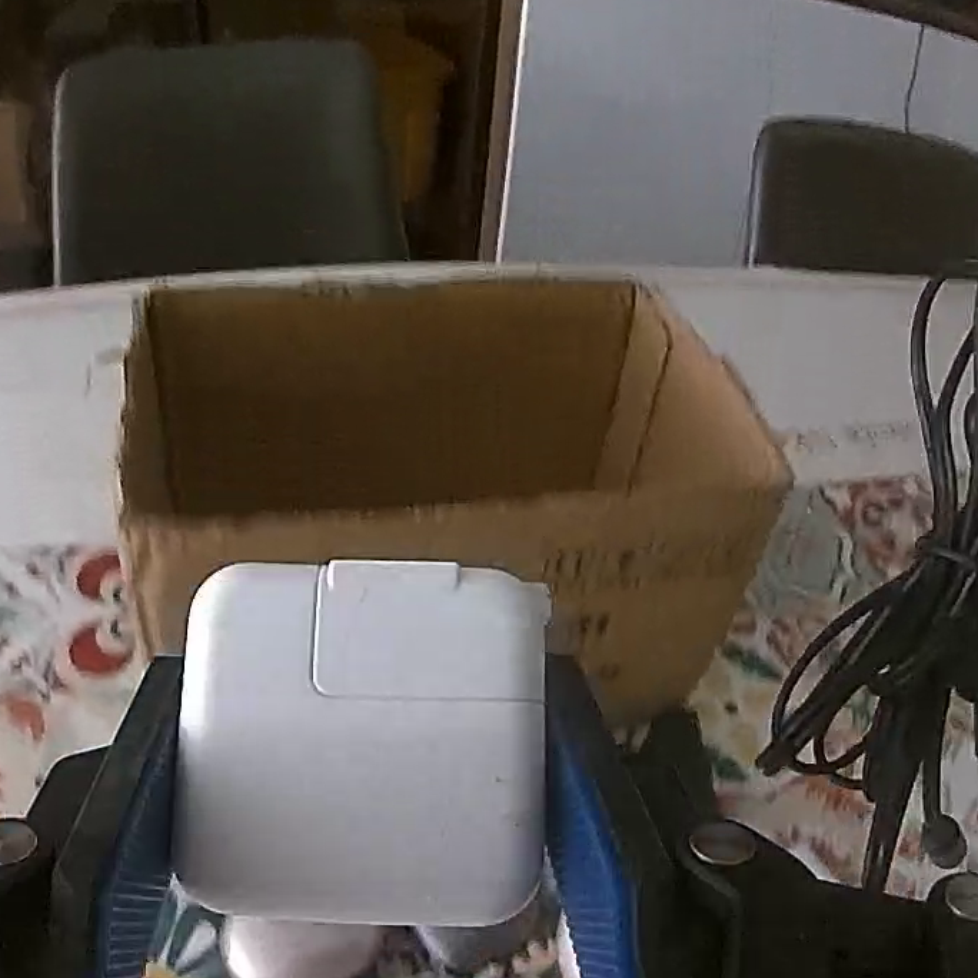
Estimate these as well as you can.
(1) teleop here, will the white power adapter fit between the pads at 6 cm open?
Solution: Yes
(2) When you look at this picture and think about how far things are from the camera, which would you say is nearer, the white power adapter or the cardboard box located at (541,429)? Reply in plain English.
Solution: Between the cardboard box located at (541,429) and the white power adapter, the nearer to the camera turns out to be the white power adapter.
